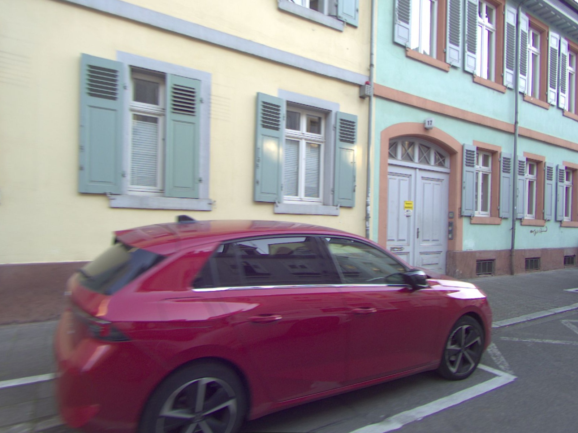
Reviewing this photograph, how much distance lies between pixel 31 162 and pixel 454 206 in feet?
29.2

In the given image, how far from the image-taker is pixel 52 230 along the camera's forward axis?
4.50 meters

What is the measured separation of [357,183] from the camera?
24.2ft

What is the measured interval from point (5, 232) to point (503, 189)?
11.4 m

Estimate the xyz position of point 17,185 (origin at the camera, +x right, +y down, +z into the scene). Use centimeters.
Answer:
(-338, -37, 431)

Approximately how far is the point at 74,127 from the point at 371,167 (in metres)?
5.46

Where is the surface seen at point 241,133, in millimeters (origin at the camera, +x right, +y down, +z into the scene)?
(-807, -1343, 5963)

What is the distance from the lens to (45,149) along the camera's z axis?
446 centimetres

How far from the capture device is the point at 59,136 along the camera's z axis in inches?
179

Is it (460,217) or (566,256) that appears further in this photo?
(566,256)

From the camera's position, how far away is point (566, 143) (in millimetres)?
12484

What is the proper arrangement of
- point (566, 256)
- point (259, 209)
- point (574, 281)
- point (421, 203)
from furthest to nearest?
point (566, 256)
point (574, 281)
point (421, 203)
point (259, 209)

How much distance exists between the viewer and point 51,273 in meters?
4.49

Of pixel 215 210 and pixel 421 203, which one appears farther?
pixel 421 203

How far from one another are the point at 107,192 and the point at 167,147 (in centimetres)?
106

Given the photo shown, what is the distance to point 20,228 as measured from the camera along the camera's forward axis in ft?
14.2

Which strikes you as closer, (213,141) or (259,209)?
(213,141)

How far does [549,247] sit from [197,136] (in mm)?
12125

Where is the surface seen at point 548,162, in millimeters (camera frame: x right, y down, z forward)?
(8452, -1696, 11887)

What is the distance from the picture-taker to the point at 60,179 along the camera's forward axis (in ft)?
14.9

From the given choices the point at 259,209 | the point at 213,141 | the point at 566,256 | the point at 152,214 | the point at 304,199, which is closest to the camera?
the point at 152,214

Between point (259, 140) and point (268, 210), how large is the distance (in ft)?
3.84

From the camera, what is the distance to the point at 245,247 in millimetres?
2471
